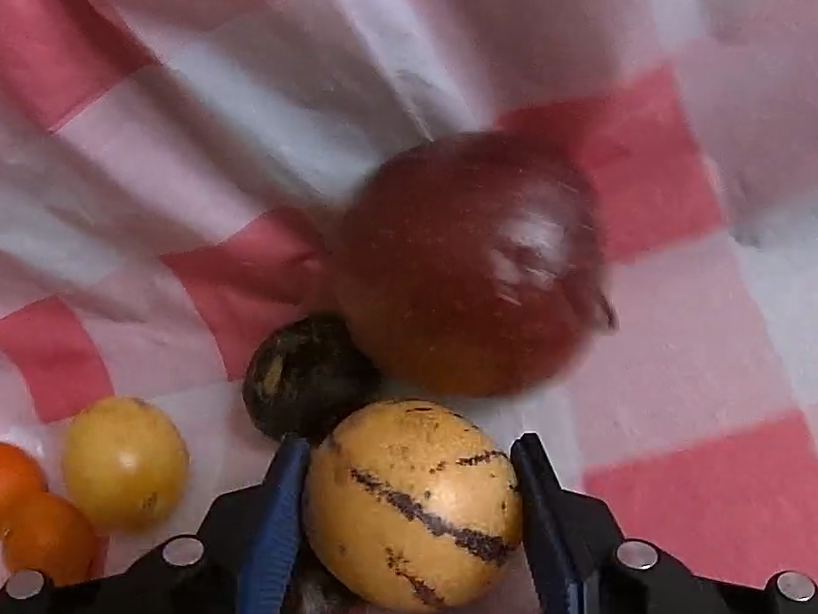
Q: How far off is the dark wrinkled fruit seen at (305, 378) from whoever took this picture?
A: 15.1 centimetres
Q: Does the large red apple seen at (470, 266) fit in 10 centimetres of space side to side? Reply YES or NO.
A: YES
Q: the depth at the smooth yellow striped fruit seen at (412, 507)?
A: 9.3 centimetres
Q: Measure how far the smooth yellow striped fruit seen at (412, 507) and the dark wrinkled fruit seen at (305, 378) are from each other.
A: 6.7 centimetres
